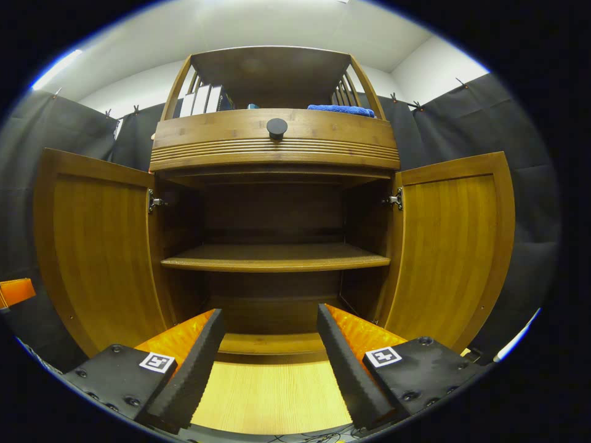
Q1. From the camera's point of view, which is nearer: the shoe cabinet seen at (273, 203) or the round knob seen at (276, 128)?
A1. The round knob

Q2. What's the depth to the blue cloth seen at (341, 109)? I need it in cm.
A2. About 44.8cm

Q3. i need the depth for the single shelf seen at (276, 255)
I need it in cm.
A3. About 53.4cm

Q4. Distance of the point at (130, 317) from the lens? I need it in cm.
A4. About 25.6cm

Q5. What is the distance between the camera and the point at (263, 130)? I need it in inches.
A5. About 15.1in

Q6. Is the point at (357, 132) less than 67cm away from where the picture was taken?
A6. Yes

